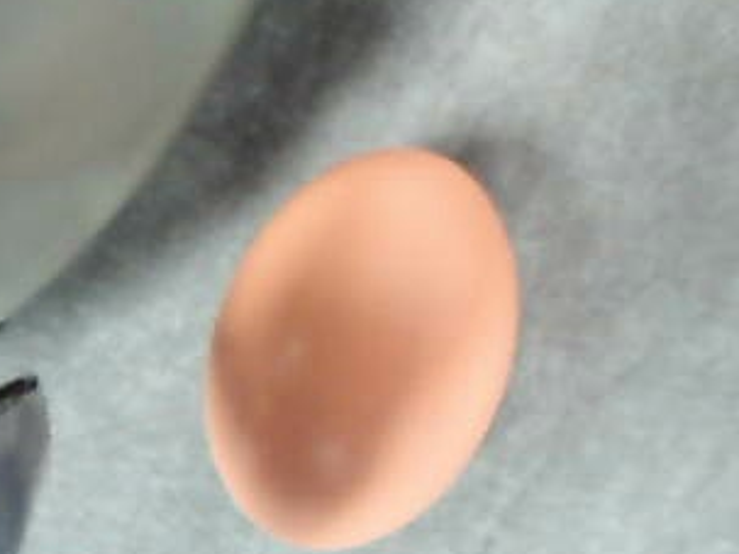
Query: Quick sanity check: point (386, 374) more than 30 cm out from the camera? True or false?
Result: false
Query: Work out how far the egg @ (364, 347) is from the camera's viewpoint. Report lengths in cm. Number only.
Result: 14.9
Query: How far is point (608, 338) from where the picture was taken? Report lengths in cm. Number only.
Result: 17.7
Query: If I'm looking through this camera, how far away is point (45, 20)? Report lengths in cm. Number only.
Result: 12.5
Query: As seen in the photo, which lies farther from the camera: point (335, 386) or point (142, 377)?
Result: point (142, 377)
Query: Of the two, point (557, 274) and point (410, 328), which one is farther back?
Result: point (557, 274)
